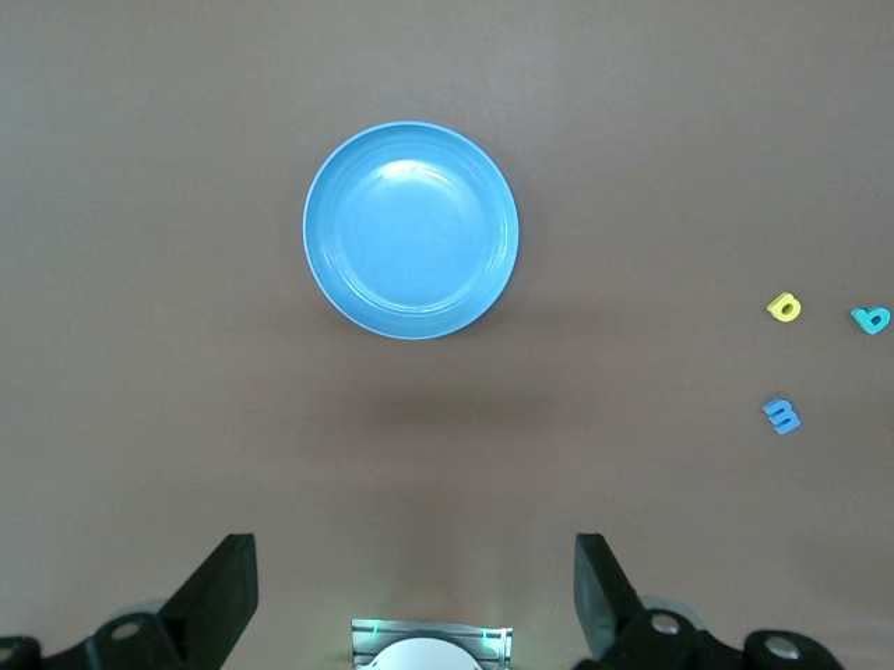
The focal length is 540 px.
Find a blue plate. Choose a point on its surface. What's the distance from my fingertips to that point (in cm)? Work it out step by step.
Where the fingertips would meet: at (417, 545), depth ~ 16.4 cm
Blue plate: at (411, 231), depth ~ 51.1 cm
Forward = object depth - fingertip depth = 51.1 - 16.4 = 34.7 cm
Right of the fingertips ~ -2.7 cm
Down from the fingertips ~ -16.6 cm
Straight-line distance = sqrt(forward**2 + right**2 + down**2) = sqrt(34.7**2 + (-2.7)**2 + (-16.6)**2) = 38.6 cm
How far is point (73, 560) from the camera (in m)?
0.63
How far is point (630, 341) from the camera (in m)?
0.54
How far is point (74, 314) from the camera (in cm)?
54.8
